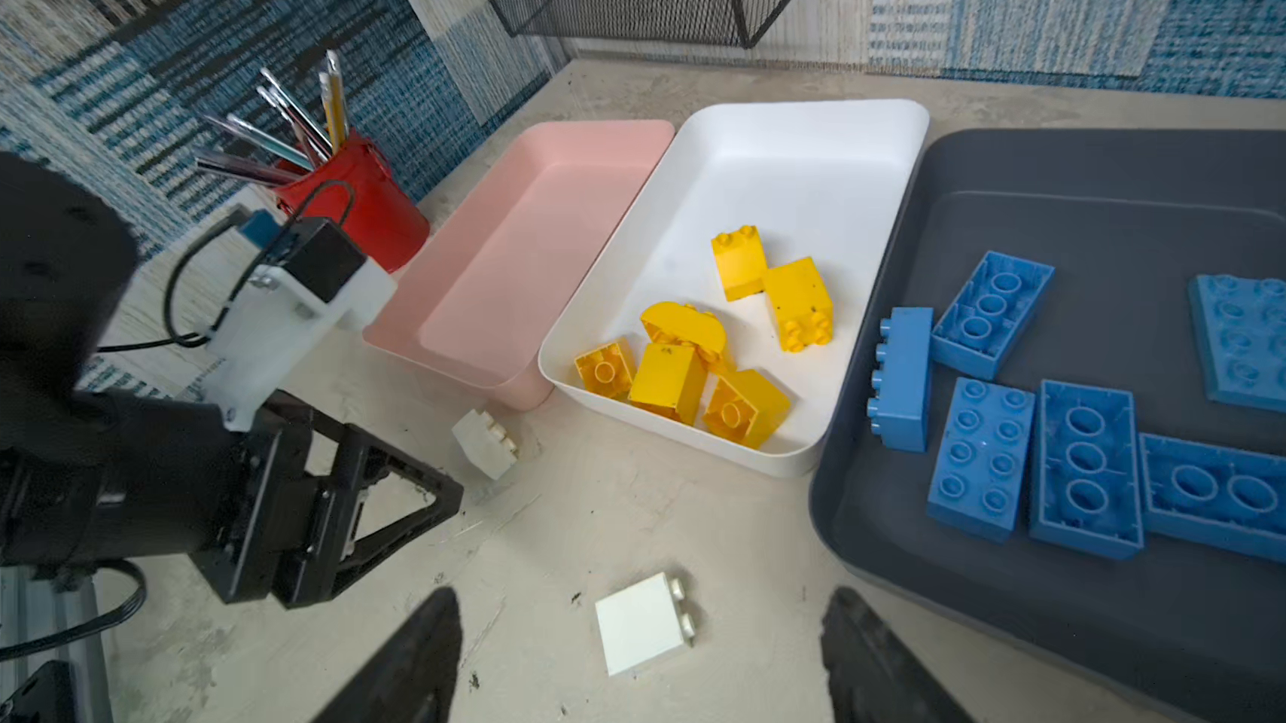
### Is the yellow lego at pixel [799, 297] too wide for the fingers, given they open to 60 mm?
No

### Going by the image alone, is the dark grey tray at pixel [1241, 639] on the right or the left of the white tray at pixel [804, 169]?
right

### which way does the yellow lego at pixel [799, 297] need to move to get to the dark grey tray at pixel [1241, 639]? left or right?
right

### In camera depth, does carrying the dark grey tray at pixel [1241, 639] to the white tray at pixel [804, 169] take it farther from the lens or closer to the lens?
farther

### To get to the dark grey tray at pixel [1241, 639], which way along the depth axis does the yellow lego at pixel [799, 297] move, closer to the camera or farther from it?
closer

